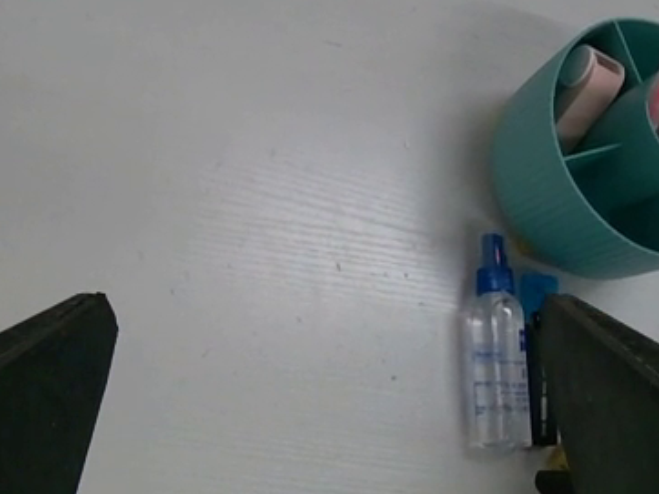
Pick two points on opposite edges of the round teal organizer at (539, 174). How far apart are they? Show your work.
Real size ≈ 14.6 cm
Edges: (589, 28), (655, 271)
Size in pixels = √((655 - 589)² + (271 - 28)²) = 252 px
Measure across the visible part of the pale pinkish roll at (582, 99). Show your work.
Real size ≈ 3.0 cm
Edges: (559, 80), (600, 113)
Size in pixels = √((600 - 559)² + (113 - 80)²) = 53 px
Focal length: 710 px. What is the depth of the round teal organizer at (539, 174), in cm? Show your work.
Distance from the camera = focal length × real size / size in pixels = 710 × 14.6 / 252 = 41.1 cm
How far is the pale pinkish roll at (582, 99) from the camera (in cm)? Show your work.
Distance from the camera = focal length × real size / size in pixels = 710 × 3.0 / 53 = 40.2 cm
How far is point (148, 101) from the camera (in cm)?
41.2
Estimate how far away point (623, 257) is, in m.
0.393
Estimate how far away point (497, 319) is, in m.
0.422
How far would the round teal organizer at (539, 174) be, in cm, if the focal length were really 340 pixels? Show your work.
Distance from the camera = focal length × real size / size in pixels = 340 × 14.6 / 252 = 19.7 cm
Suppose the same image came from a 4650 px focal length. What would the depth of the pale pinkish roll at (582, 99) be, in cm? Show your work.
Distance from the camera = focal length × real size / size in pixels = 4650 × 3.0 / 53 = 263.2 cm
